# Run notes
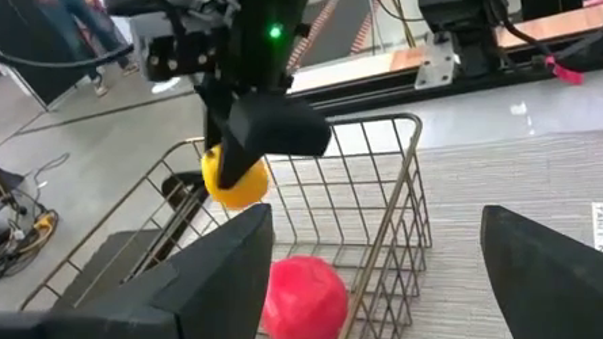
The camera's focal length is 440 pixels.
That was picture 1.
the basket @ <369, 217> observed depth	441 millimetres
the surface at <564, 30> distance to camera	546 millimetres
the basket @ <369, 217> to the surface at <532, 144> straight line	180 millimetres
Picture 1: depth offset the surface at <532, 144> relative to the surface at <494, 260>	324 millimetres
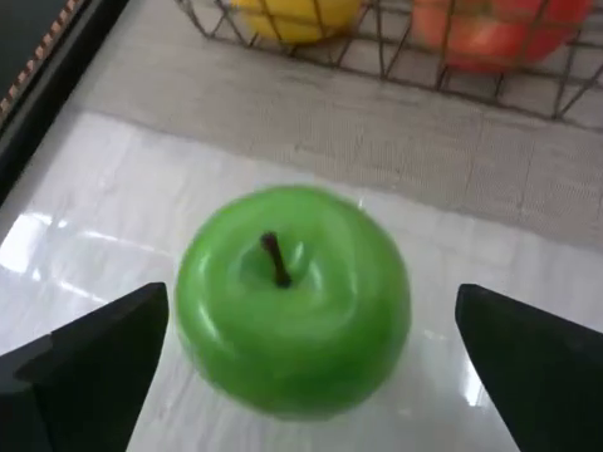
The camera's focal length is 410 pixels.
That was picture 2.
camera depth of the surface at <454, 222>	187 millimetres
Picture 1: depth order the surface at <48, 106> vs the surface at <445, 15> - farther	the surface at <48, 106>
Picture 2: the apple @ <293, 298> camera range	111 millimetres
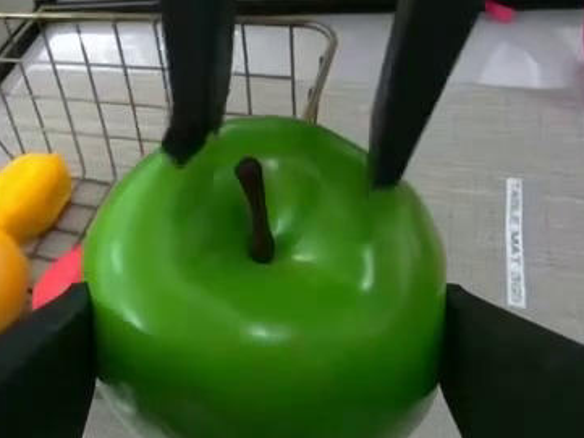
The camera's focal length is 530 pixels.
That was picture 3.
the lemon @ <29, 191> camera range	338 millimetres
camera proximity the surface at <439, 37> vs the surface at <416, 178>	the surface at <439, 37>
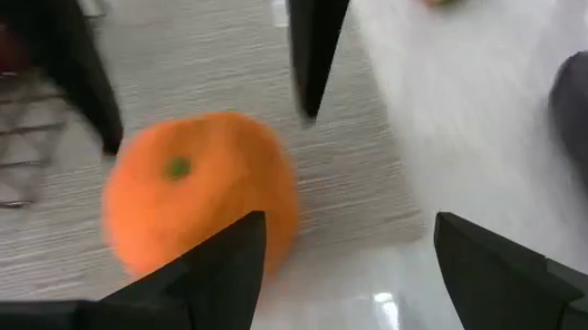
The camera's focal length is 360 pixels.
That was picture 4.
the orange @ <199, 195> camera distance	122 millimetres
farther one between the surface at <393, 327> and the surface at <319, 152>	the surface at <319, 152>
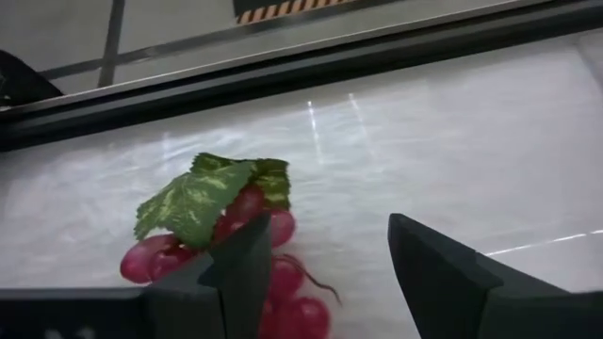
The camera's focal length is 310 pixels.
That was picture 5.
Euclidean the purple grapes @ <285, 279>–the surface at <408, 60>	162 millimetres
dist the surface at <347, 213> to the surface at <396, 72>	104 millimetres
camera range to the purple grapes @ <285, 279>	116 millimetres
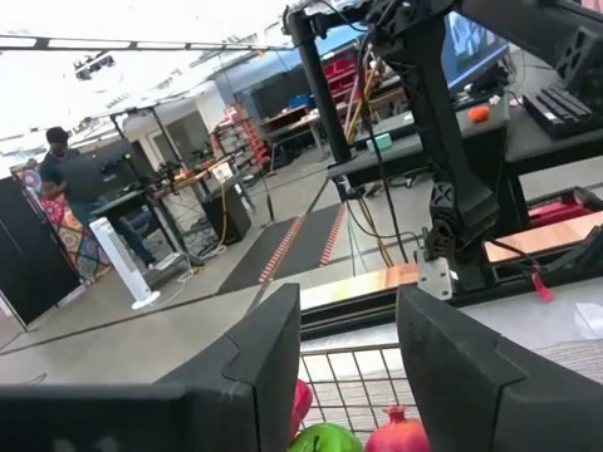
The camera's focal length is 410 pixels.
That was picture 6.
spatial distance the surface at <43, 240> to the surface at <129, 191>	1844 millimetres
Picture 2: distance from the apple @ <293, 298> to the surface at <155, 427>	102 millimetres
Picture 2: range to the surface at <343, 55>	231 millimetres
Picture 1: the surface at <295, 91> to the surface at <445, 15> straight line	294 millimetres
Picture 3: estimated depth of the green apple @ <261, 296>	88 millimetres
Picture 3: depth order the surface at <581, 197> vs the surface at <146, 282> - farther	the surface at <581, 197>
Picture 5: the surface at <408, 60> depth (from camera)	202 millimetres
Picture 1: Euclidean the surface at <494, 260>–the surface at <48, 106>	5735 millimetres
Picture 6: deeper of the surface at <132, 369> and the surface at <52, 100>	the surface at <52, 100>
